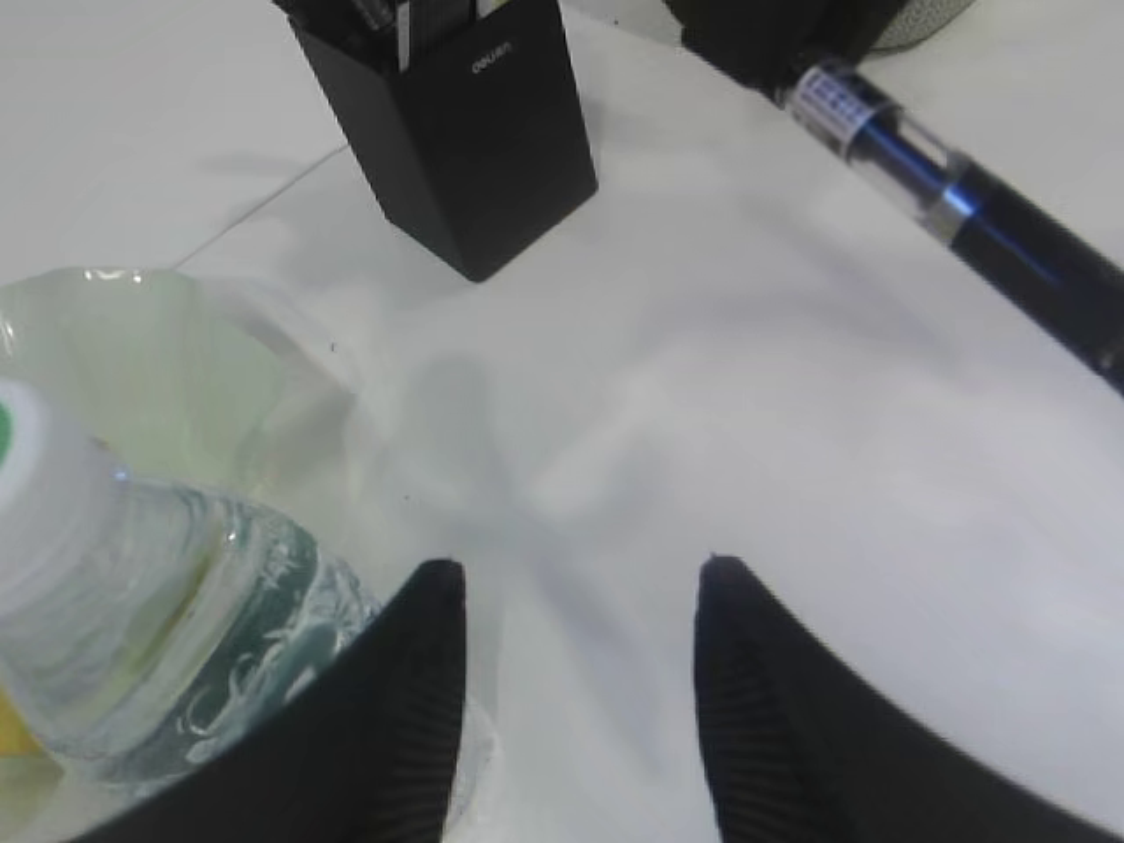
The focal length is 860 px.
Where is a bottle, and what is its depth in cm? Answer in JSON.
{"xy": [169, 610], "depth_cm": 14.2}
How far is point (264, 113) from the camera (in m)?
0.48
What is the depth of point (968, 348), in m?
0.30
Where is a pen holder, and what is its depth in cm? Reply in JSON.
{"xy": [469, 144], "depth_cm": 32.5}
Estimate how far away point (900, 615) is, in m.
0.26
